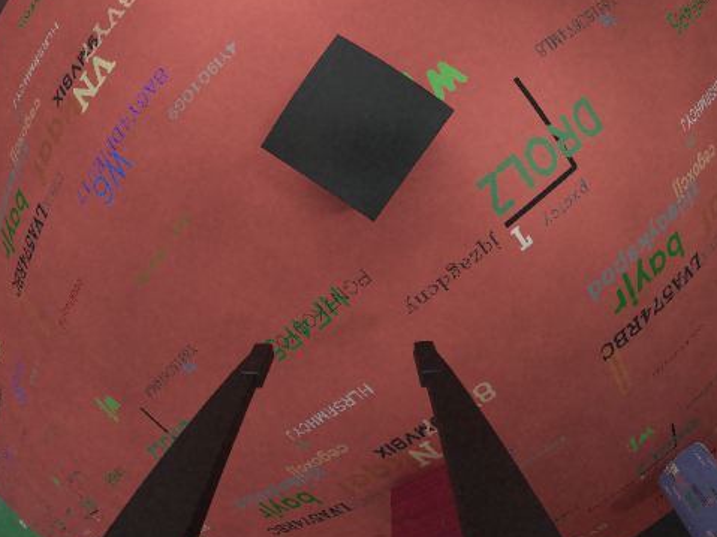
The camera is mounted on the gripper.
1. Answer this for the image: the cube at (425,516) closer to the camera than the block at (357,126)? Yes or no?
no
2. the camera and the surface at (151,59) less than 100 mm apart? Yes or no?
no
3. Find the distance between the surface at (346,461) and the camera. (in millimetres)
208
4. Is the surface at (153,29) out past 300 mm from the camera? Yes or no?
no
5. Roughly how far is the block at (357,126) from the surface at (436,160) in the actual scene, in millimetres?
57
